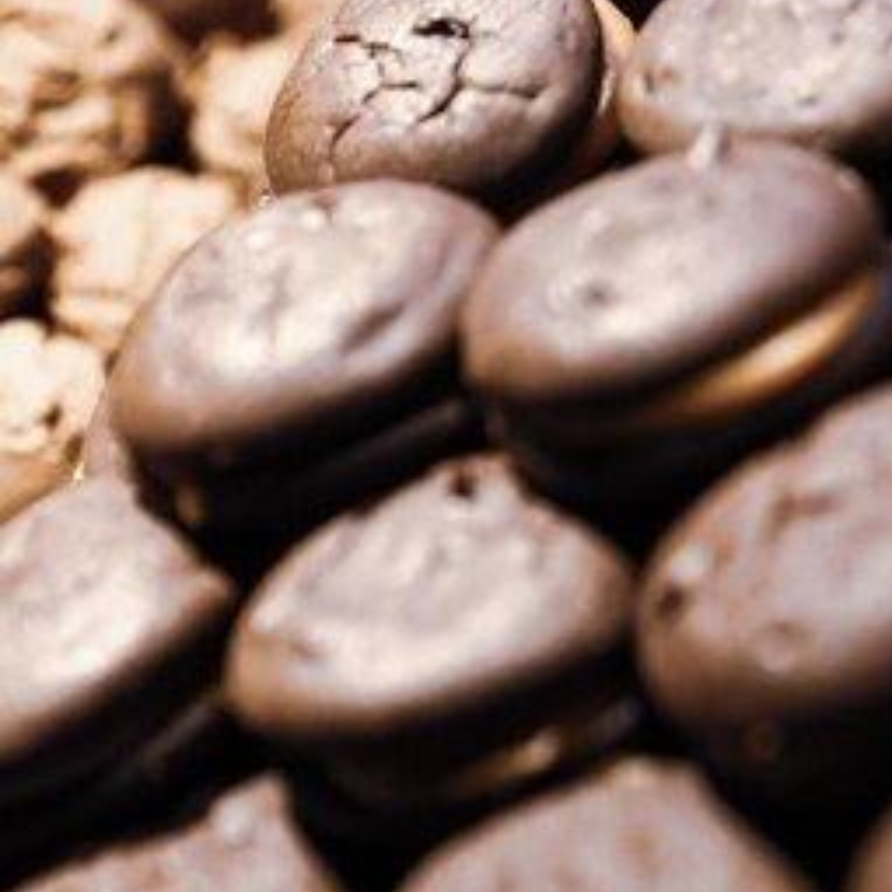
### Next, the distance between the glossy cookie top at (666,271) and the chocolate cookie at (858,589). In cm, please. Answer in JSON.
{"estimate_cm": 4.4}

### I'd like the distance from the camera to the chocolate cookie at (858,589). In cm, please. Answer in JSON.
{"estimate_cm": 34.7}

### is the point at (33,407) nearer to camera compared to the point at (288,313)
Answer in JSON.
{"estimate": false}

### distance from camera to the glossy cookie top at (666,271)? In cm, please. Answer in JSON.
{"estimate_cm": 36.9}

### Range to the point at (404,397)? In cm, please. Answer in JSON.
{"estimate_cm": 38.4}

